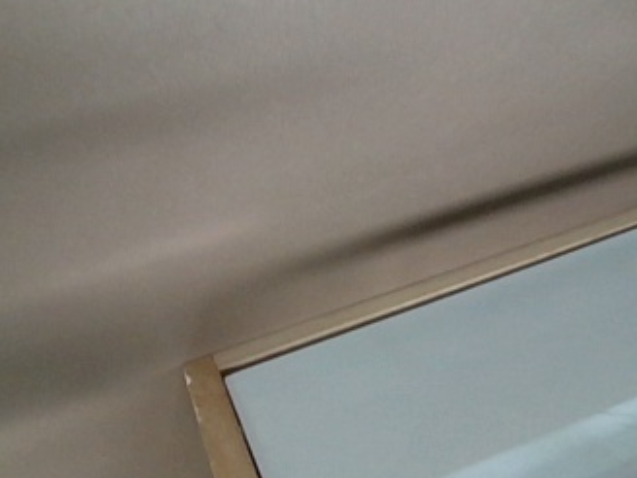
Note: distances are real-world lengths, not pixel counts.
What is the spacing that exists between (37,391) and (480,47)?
19.9 cm

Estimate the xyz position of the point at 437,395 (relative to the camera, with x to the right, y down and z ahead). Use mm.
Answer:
(39, 50, 240)

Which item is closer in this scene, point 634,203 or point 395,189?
point 395,189

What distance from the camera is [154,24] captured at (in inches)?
9.17

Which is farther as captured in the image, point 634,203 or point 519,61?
point 634,203

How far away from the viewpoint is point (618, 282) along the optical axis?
277 mm

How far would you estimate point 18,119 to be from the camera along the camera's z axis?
23.1 cm

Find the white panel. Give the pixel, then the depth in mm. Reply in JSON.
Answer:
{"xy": [498, 420], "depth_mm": 223}

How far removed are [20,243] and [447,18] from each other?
0.162 m

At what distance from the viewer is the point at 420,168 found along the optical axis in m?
0.282

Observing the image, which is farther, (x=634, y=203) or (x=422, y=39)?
(x=634, y=203)

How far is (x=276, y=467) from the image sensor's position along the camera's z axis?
8.84 inches

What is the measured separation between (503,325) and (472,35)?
4.10 inches

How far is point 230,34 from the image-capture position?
0.791ft

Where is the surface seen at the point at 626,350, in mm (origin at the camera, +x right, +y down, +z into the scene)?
(101, 37, 242)

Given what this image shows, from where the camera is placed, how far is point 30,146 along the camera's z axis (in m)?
0.235

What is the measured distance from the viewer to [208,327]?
27.9 cm
